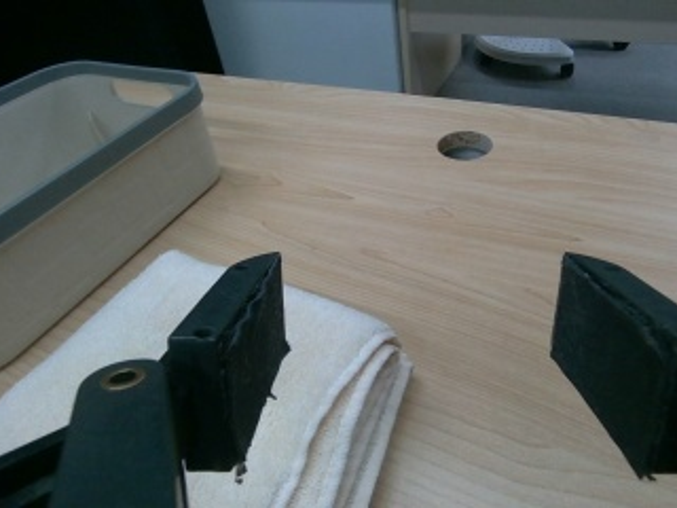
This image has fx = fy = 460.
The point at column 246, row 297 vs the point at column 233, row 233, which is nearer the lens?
the point at column 246, row 297
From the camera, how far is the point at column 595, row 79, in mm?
about 1605 millimetres
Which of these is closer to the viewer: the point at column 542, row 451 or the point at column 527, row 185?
the point at column 542, row 451
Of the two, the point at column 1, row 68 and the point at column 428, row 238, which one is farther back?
the point at column 1, row 68
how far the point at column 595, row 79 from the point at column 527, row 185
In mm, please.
about 1599 millimetres
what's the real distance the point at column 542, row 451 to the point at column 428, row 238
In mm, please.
about 161 millimetres
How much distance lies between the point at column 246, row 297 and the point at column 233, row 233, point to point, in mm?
about 293 millimetres
